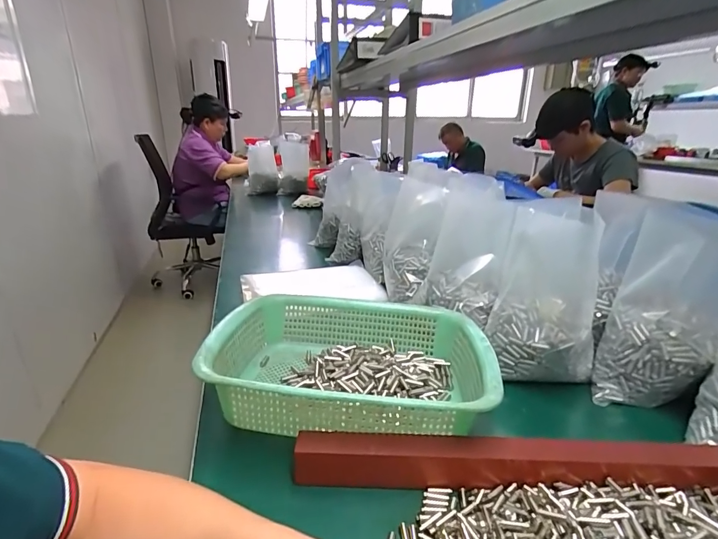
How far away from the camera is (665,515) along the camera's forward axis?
29.6cm

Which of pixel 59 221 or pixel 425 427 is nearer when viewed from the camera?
pixel 425 427

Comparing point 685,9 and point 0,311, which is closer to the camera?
point 685,9

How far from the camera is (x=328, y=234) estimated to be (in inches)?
40.03

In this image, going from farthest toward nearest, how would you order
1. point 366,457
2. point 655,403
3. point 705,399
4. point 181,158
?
point 181,158, point 655,403, point 705,399, point 366,457

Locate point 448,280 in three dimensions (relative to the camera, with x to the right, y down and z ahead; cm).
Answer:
(13.8, 1.8, 60.7)

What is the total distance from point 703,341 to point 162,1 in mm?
2756

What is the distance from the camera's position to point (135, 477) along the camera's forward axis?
0.289 meters

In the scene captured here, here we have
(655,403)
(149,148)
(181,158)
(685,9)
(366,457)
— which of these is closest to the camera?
(366,457)

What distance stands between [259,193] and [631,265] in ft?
5.168

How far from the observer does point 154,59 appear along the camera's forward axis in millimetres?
2321

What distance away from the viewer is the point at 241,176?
237.7 cm

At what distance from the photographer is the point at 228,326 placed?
1.481 ft

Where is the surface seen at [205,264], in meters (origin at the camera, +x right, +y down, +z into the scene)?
(-1.075, -0.034, 2.766)

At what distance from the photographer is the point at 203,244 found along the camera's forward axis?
108.80 inches

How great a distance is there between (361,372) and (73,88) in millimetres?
2142

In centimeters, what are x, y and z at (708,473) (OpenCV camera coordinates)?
(30.3, 17.7, 34.1)

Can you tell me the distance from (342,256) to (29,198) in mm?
1177

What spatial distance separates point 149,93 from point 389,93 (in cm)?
144.8

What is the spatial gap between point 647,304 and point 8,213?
1.707 m

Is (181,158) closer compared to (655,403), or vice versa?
(655,403)

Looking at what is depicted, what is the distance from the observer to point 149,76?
229.6 centimetres

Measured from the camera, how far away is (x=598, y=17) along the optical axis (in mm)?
699
